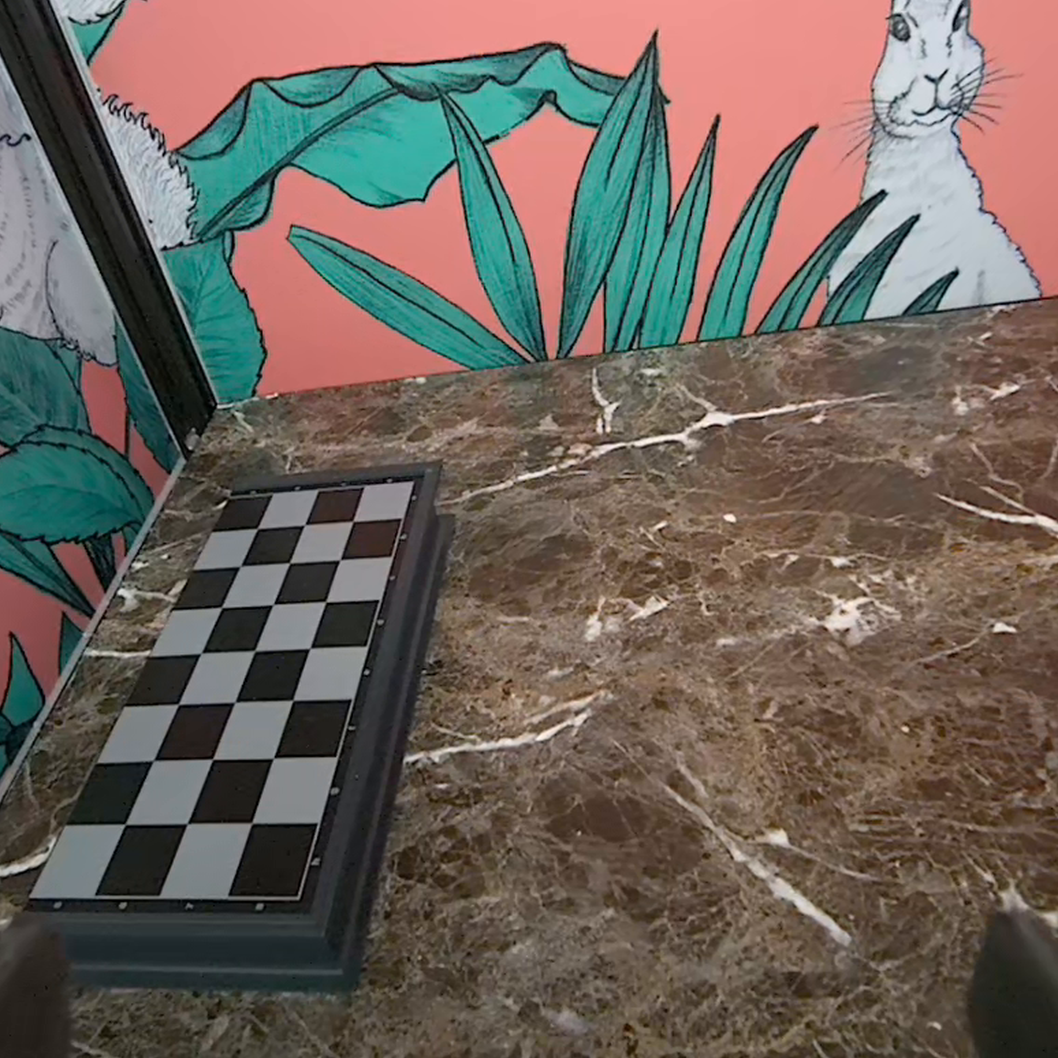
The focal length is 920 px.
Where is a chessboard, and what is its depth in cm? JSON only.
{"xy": [212, 874], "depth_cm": 34.4}
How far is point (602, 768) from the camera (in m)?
0.390
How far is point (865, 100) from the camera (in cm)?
57.4
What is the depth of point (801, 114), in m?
0.581
